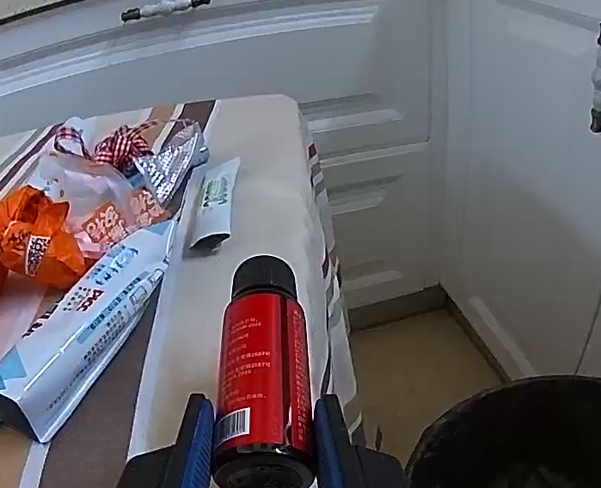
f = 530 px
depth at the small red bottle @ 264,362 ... 12.5 centimetres
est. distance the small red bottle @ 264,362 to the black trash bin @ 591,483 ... 40.1 centimetres
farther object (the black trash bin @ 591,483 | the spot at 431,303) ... the spot at 431,303
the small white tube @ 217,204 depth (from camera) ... 26.9 centimetres
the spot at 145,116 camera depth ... 46.7 centimetres
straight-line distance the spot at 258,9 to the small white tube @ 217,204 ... 51.8 centimetres
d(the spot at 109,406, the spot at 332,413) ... 9.9 centimetres
